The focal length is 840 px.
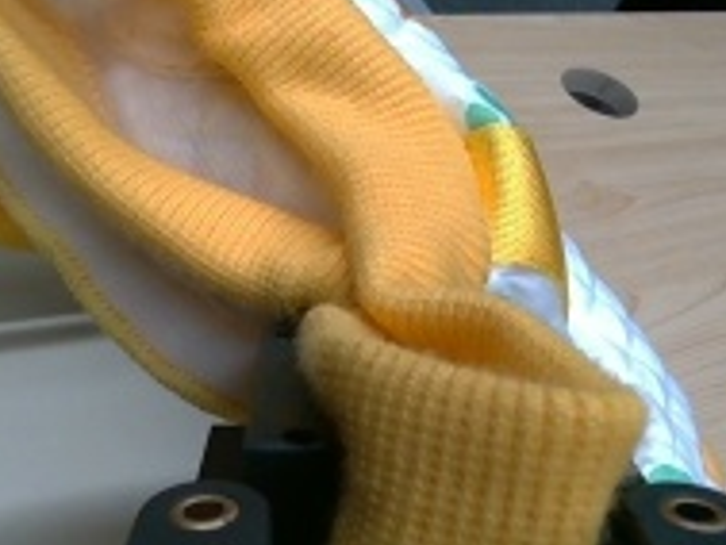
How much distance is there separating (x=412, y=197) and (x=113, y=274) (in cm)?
4.6

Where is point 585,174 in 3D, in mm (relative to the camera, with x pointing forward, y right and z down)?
(456, 118, -51)

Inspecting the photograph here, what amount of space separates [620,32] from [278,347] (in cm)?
54.8

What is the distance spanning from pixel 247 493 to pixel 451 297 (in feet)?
0.093

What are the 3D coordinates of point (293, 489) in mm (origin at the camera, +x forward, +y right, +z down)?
(79, -7, 21)

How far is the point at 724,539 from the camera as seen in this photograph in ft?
0.230

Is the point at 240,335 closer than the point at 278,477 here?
No

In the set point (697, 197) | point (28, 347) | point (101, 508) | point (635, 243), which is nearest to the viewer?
point (101, 508)

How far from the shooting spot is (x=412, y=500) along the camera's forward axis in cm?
6.9

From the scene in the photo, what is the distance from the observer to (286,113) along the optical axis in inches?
4.11

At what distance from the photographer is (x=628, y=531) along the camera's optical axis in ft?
0.243

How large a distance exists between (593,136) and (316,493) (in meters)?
0.439

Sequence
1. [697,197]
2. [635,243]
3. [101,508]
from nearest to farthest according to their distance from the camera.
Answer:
[101,508], [635,243], [697,197]

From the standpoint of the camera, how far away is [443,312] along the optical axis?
85mm

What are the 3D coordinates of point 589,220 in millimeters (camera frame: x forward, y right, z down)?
(429, 113, -25)

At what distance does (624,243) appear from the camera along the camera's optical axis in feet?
1.390

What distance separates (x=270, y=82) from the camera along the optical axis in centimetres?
10.6

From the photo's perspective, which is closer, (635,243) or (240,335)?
(240,335)

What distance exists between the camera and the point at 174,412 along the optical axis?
0.284m

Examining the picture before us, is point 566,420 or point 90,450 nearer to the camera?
point 566,420

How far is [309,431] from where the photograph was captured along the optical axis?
0.265 ft

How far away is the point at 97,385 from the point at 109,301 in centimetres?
17.7
